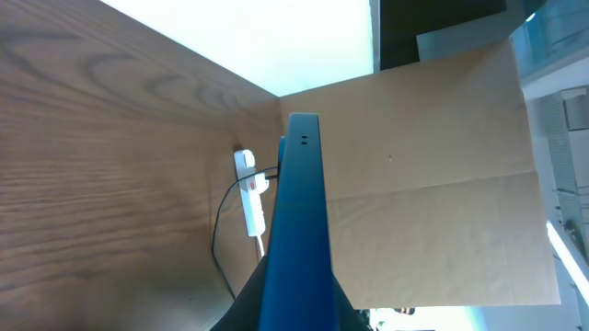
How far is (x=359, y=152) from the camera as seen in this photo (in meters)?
1.046

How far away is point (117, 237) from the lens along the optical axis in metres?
0.370

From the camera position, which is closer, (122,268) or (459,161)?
(122,268)

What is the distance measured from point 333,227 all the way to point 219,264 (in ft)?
1.939

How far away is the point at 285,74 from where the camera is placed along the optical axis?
2.914ft

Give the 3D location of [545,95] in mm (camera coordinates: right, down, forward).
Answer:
(2420, -692, 2879)

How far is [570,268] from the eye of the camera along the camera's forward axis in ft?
9.212

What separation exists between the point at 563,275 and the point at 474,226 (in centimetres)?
318.2

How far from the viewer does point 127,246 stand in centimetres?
38.3

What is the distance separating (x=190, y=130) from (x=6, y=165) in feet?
0.999

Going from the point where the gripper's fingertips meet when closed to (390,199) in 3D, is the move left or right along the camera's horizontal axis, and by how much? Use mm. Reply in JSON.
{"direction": "right", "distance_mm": 323}

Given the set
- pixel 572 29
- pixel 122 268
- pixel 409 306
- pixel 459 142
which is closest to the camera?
pixel 122 268

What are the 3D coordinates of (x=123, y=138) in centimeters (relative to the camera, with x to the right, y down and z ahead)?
(-23.7, -3.8, 40.8)

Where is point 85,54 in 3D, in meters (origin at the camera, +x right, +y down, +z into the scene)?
(-0.264, -0.140, 0.370)

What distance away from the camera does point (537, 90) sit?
2768mm

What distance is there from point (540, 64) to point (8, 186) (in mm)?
3833

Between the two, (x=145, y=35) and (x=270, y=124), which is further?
(x=270, y=124)

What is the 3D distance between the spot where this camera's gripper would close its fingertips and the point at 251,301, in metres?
0.033

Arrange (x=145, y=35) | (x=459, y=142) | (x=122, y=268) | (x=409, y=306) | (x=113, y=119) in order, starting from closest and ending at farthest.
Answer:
(x=122, y=268) → (x=113, y=119) → (x=145, y=35) → (x=459, y=142) → (x=409, y=306)

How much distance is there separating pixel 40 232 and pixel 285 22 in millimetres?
495

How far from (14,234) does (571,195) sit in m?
3.874

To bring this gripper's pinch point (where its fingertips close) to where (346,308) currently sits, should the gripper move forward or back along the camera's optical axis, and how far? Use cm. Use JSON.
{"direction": "back", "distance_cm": 3.3}

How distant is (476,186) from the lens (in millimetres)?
944

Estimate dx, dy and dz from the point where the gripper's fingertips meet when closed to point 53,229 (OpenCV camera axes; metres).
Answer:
(-0.246, 0.031, 0.206)

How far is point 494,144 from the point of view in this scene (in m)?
0.920

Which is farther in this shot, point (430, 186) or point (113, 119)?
point (430, 186)

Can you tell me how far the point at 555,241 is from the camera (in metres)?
2.986
